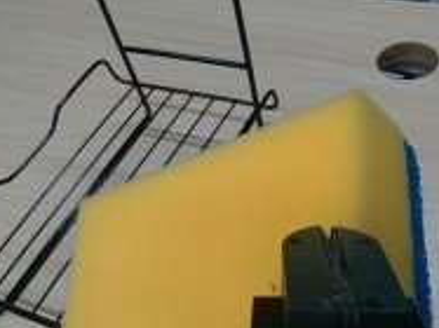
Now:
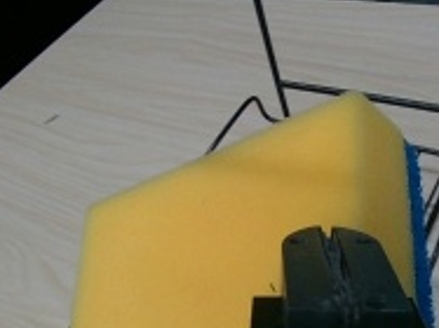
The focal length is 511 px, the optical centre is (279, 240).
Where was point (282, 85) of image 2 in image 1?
[125, 49]
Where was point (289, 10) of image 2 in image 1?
out of view
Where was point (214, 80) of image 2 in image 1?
[85, 52]
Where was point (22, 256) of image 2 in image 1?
out of view
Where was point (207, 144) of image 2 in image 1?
[74, 105]
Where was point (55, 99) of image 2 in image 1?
out of view
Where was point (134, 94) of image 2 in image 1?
[12, 64]
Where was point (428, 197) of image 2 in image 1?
hidden
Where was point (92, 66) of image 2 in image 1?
out of view
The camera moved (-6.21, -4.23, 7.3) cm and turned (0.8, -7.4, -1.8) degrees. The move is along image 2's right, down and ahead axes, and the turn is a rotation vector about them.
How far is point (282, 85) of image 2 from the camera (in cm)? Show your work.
In image 1: (125, 49)
Lens distortion: small
With the camera's turn undone = (125, 49) rotated by (-0.8, 7.4, 1.8) degrees = (201, 59)
Shift in x = 201 - 282 = -81 px
Pixels from centre = 201 - 279 = -78 px
Depth = (focal length * move right - pixels from centre * move ahead) / shift = (511 * (-6.21) - (-78) * 7.3) / (-81) = (-3173.31 - (-569.4)) / (-81) = -2603.91 / (-81) = 32.1 cm
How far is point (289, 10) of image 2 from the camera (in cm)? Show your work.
In image 1: out of view, so can't triangulate
Depth by eye ~ 48.3 cm
